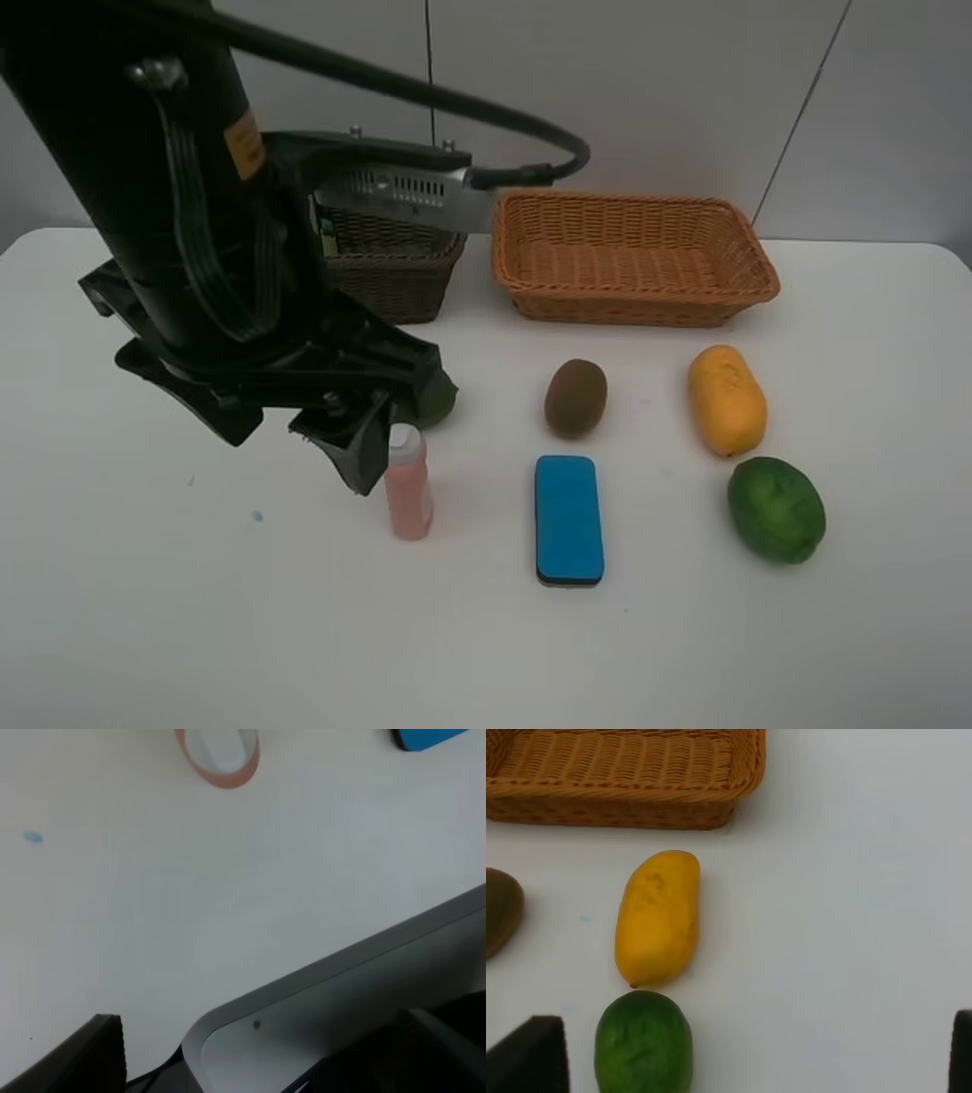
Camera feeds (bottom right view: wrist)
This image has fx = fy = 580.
**Question:** Measure the gap from the fingertips to the mango at (659, 915).
**Answer:** approximately 29.4 centimeters

